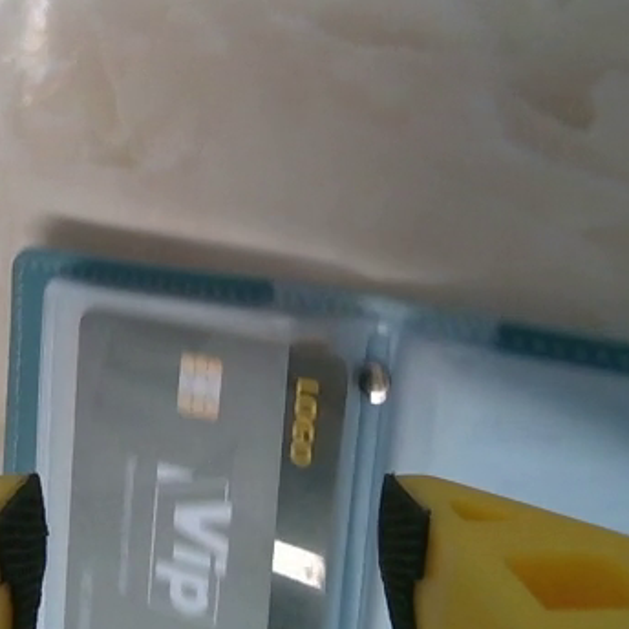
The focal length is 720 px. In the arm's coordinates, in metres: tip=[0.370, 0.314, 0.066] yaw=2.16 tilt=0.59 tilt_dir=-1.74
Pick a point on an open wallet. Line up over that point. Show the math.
Open wallet: pixel (575, 432)
Where the gripper would land: (306, 424)
Offset right in the picture ≈ 0.043 m
Offset up in the picture ≈ 0.003 m
Picture right, in the arm's axes = (cos(yaw), sin(yaw)) = (cos(2.16), sin(2.16)) = (-0.556, 0.831)
Picture up, in the arm's axes = (-sin(yaw), cos(yaw)) = (-0.831, -0.556)
Move = offset right * picture right + offset up * picture up = 0.043 * (-0.556, 0.831) + 0.003 * (-0.831, -0.556) = (-0.026, 0.034) m
Target = tip + move = (0.370, 0.314) + (-0.026, 0.034) = (0.344, 0.348) m
Distance to move = sqrt((-0.026)^2 + 0.034^2) = 0.043 m
Lined up before the move (within 0.02 m)? 0.043 >= 0.02, so no
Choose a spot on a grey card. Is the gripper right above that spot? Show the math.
Grey card: pixel (172, 414)
Where the gripper would land: (306, 424)
Offset right in the picture ≈ -0.026 m
Offset up in the picture ≈ -0.002 m
Picture right, in the arm's axes = (cos(yaw), sin(yaw)) = (cos(2.16), sin(2.16)) = (-0.556, 0.831)
Picture up, in the arm's axes = (-sin(yaw), cos(yaw)) = (-0.831, -0.556)
Move = offset right * picture right + offset up * picture up = -0.026 * (-0.556, 0.831) + (-0.002) * (-0.831, -0.556) = (0.016, -0.020) m
Target = tip + move = (0.370, 0.314) + (0.016, -0.020) = (0.386, 0.294) m
Distance to move = sqrt(0.016^2 + (-0.020)^2) = 0.026 m
Lined up (within 0.02 m)? 0.026 >= 0.02, so no
